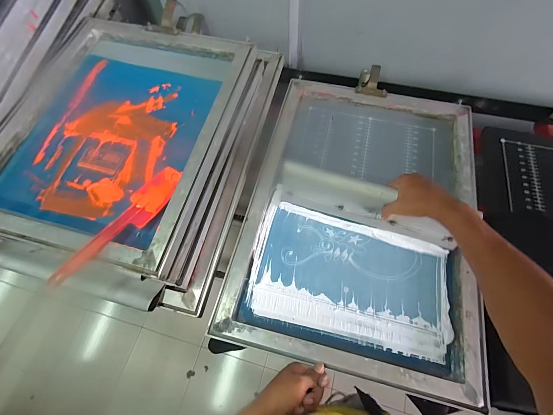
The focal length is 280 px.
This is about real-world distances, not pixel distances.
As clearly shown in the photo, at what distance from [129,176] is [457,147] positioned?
712 millimetres

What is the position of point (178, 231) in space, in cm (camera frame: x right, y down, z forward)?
(-15.9, 3.9, 45.4)

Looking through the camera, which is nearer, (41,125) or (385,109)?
(41,125)

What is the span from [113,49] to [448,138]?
2.677 ft

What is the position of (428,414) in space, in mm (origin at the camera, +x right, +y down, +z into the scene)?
(319, 433, 579)

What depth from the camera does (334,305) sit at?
523 millimetres

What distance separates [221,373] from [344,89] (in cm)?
120.3

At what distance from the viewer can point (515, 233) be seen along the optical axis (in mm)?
573

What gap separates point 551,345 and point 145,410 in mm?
1395

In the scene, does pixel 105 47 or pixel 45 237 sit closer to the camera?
pixel 45 237

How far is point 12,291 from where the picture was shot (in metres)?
1.333

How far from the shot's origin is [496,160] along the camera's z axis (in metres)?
0.666

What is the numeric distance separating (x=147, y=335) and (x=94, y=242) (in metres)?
1.012

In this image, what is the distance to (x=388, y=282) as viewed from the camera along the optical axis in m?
0.538

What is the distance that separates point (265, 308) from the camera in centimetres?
52.5

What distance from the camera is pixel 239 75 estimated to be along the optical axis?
568 mm

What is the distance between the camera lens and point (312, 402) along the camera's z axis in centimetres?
41.6

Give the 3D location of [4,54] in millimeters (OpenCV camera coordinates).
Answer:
(-518, -291, 538)

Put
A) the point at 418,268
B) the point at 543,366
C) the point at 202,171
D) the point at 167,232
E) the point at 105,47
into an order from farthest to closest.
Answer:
1. the point at 105,47
2. the point at 418,268
3. the point at 202,171
4. the point at 167,232
5. the point at 543,366

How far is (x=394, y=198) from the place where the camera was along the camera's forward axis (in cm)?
48.3

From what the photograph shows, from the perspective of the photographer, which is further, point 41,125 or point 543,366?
point 41,125

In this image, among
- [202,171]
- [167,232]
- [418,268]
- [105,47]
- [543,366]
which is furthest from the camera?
[105,47]

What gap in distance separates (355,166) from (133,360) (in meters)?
1.257
